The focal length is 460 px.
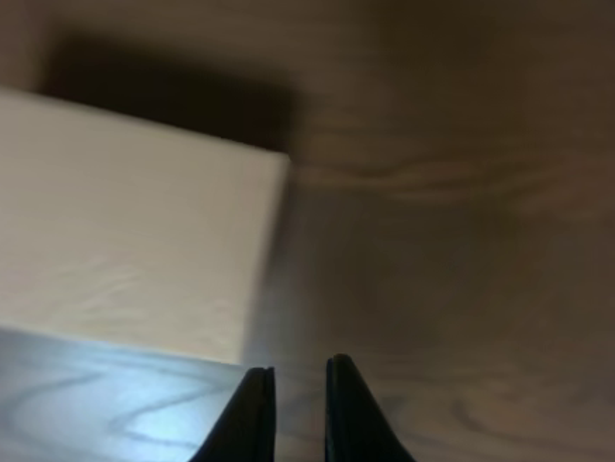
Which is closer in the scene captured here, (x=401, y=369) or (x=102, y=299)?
(x=102, y=299)

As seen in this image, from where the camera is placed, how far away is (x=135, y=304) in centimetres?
27.6

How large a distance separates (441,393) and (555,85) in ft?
0.979

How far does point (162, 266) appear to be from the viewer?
0.277 meters

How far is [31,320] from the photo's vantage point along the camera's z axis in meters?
0.263

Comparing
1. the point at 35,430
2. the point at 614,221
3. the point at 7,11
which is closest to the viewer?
the point at 7,11

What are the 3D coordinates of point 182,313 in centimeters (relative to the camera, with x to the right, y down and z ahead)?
(-7.8, 5.1, 28.1)

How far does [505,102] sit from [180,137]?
292 millimetres

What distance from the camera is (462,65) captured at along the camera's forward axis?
0.399 meters

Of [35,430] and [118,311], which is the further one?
[35,430]

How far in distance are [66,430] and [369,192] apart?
0.331m

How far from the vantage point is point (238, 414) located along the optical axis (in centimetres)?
6.9

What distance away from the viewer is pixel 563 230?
435 millimetres

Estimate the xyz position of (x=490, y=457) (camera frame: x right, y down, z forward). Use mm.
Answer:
(178, 221, 452)

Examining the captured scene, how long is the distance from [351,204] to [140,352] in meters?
0.220

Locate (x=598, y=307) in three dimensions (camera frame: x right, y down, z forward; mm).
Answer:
(280, 74, 451)

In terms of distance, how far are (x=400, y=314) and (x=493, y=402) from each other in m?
0.132

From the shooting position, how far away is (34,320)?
0.263m

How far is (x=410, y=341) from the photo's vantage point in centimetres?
42.2

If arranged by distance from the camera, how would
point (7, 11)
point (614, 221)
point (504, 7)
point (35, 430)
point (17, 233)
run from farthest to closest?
point (614, 221) > point (504, 7) > point (35, 430) > point (7, 11) > point (17, 233)

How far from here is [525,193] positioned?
42.3 centimetres

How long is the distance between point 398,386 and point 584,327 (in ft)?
0.628

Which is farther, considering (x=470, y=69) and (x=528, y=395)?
(x=528, y=395)
